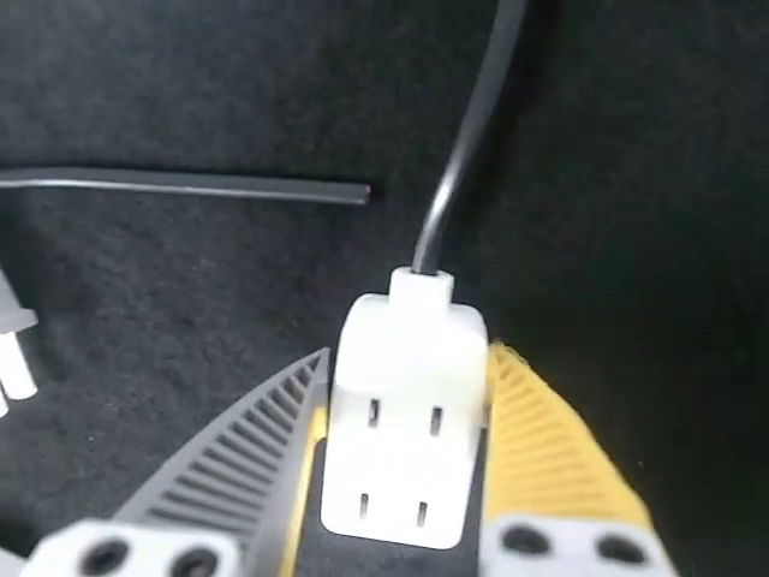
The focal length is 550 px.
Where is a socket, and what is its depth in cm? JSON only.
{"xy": [405, 445], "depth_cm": 10.7}
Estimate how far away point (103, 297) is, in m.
0.130
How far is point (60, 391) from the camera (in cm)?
13.8
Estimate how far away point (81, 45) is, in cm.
11.6
